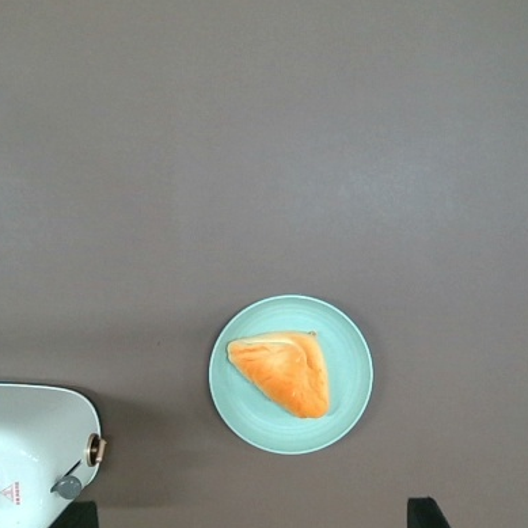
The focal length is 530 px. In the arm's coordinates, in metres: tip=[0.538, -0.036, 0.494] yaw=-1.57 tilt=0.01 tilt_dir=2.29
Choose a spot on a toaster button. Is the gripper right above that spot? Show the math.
Toaster button: at (65, 487)
Spot straight below the gripper: (287, 306)
Error right in the picture ~ -0.225 m
Error up in the picture ~ -0.165 m
Picture right, in the arm's axes = (cos(yaw), sin(yaw)) = (cos(-1.57), sin(-1.57)) = (0.001, -1.000)
Picture up, in the arm's axes = (-sin(yaw), cos(yaw)) = (1.000, 0.001)
Move = error right * picture right + error up * picture up = -0.225 * (0.001, -1.000) + (-0.165) * (1.000, 0.001) = (-0.165, 0.225) m
New position = tip + move = (0.538, -0.036) + (-0.165, 0.225) = (0.373, 0.189) m
Length of the move = sqrt((-0.165)**2 + 0.225**2) = 0.279 m
Lined up (within 0.02 m)? 0.279 >= 0.02, so no
